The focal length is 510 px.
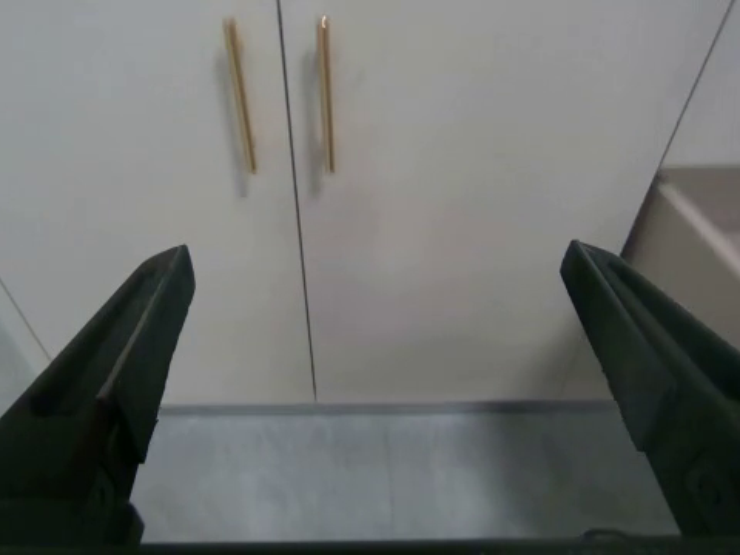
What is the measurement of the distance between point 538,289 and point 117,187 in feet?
1.578

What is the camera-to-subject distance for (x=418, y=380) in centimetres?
73.0

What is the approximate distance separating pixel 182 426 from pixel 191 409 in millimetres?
32

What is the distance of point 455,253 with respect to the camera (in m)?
0.572

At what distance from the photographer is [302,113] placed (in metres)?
0.451

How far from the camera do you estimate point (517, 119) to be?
46.9 cm

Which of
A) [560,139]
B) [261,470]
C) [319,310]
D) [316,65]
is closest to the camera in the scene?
[316,65]

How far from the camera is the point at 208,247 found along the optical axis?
1.782 feet

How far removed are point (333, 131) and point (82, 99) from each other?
0.724 ft

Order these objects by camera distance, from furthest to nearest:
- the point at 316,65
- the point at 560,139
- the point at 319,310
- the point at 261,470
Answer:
1. the point at 261,470
2. the point at 319,310
3. the point at 560,139
4. the point at 316,65

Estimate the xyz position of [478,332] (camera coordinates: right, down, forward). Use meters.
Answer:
(0.140, 0.072, 0.667)

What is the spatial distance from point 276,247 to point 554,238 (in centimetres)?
30.6

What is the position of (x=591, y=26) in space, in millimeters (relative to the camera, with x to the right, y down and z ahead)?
(179, -203, 419)

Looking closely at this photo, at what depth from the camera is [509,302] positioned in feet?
2.070

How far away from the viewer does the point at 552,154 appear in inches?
19.55

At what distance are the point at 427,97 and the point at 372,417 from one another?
58.4 cm

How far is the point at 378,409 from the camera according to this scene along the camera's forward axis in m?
0.872

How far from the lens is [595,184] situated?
52.2cm

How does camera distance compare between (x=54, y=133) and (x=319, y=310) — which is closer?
(x=54, y=133)

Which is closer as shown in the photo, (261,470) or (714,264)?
(714,264)

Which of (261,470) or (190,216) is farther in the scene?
(261,470)

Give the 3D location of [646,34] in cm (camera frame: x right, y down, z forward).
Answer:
(22.7, -20.0, 42.6)

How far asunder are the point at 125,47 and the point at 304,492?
649mm
